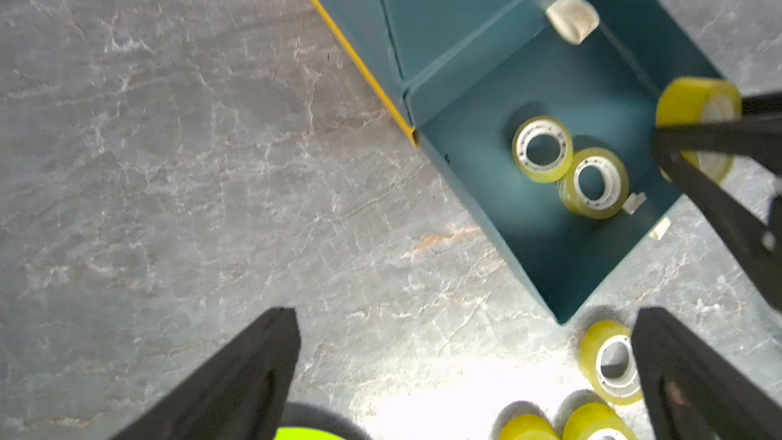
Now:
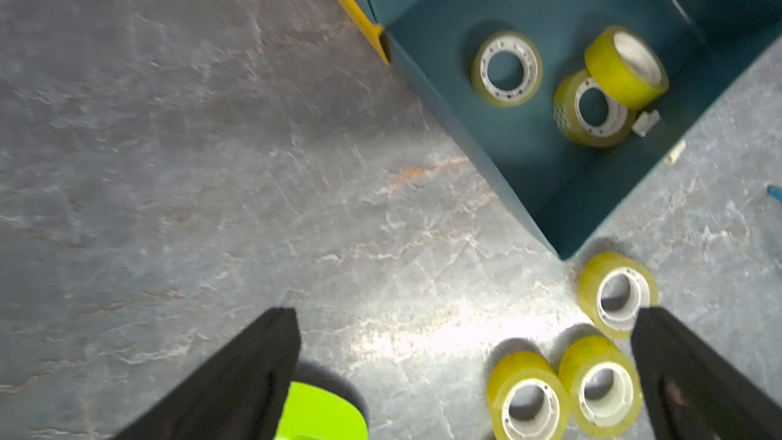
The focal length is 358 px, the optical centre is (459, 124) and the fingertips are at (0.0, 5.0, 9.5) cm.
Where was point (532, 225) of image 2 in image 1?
[534, 290]
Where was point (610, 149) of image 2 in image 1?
[604, 223]
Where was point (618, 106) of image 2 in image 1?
[613, 183]
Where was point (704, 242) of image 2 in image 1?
[698, 314]
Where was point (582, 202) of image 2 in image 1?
[578, 270]
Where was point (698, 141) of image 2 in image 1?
[687, 218]
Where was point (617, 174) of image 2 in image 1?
[609, 246]
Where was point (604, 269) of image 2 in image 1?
[602, 336]
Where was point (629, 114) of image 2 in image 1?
[621, 192]
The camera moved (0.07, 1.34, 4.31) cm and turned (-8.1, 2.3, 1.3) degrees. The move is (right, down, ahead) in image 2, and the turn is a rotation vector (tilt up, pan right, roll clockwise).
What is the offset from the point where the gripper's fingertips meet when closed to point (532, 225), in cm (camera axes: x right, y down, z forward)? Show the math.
Match in image 1: (534, 290)
Lens distortion: small
Without the rotation = (534, 290) rotated by (8.1, -2.3, -1.3) degrees = (519, 230)
Parallax in x = 519 - 532 = -13 px
Pixels from centre = 519 - 459 = 60 px
Depth = (focal length * move right - pixels from centre * move ahead) / parallax = (358 * 0.07 - 60 * 4.31) / (-13) = (25.06 - 258.6) / (-13) = -233.54 / (-13) = 18.0 cm
Right of the camera ≈ 3.7 cm
Down from the camera ≈ 4.8 cm
From the fingertips = (right, down, depth) - fingertips = (3.7, 4.8, 18.0) - (0.0, 5.0, 9.5) = (3.7, -0.2, 8.5) cm
If I closed now, would that point be between the fingertips? no
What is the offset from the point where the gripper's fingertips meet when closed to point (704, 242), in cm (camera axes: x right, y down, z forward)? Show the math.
Match in image 1: (698, 314)
Lens distortion: small
Without the rotation = (698, 314) rotated by (8.1, -2.3, -1.3) degrees = (668, 245)
Parallax in x = 668 - 704 = -36 px
Pixels from centre = 668 - 459 = 209 px
Depth = (focal length * move right - pixels from centre * move ahead) / parallax = (358 * 0.07 - 209 * 4.31) / (-36) = (25.06 - 900.79) / (-36) = -875.73 / (-36) = 24.3 cm
Right of the camera ≈ 16.7 cm
Down from the camera ≈ 7.6 cm
From the fingertips = (right, down, depth) - fingertips = (16.7, 7.6, 24.3) - (0.0, 5.0, 9.5) = (16.7, 2.6, 14.8) cm
If I closed now, would that point be between the fingertips? no
